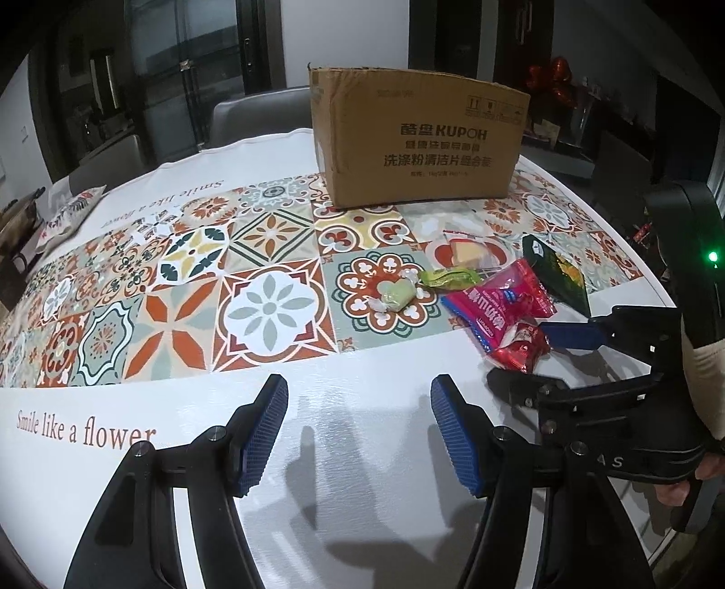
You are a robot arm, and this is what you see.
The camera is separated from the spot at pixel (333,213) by 28.5 centimetres.
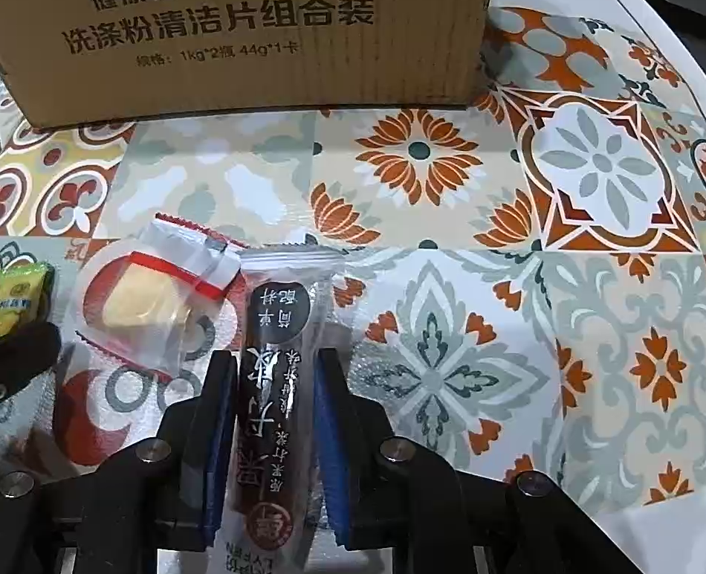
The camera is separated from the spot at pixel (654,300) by 15.8 centimetres.
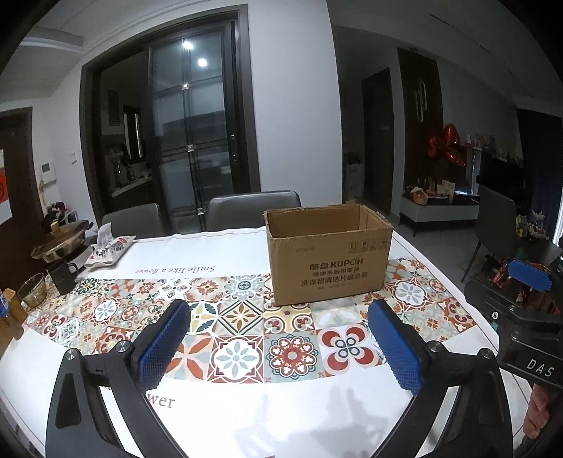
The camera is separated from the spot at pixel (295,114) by 128.2 centimetres.
